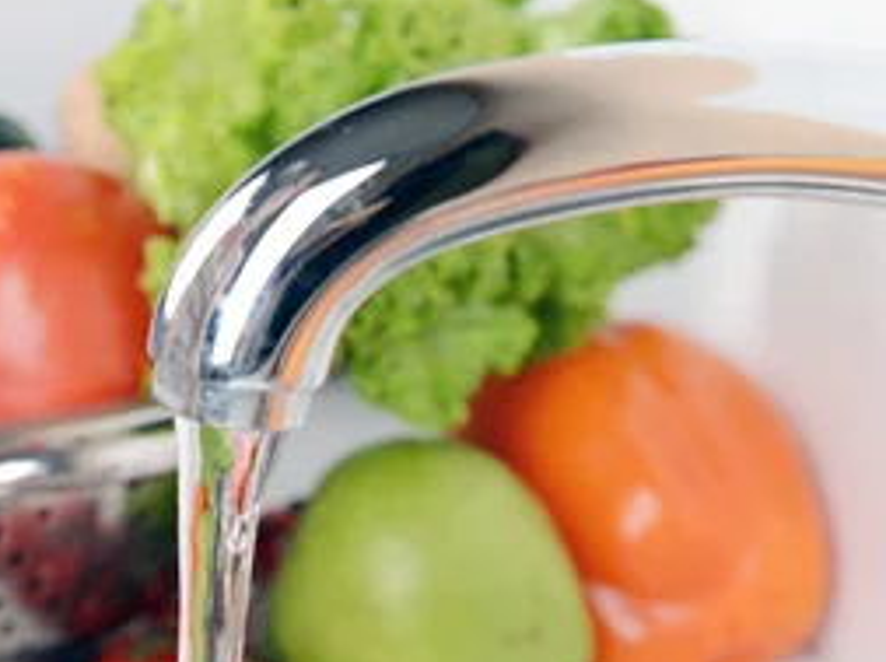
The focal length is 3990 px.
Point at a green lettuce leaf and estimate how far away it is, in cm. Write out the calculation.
Position in the image: (330, 61)
Edge pixels: (148, 5), (611, 292)
Apparent size = √((611 - 148)² + (292 - 5)²) = 545 px
Physical size ≈ 12.6 cm
Depth = focal length × physical size / apparent size = 3990 × 12.6 / 545 = 92.2 cm
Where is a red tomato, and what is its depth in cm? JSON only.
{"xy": [1, 295], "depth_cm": 93.6}
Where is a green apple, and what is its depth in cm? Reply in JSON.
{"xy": [432, 604], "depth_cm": 91.7}
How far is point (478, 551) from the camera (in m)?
0.92
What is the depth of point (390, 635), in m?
0.92
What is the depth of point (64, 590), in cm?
94.6
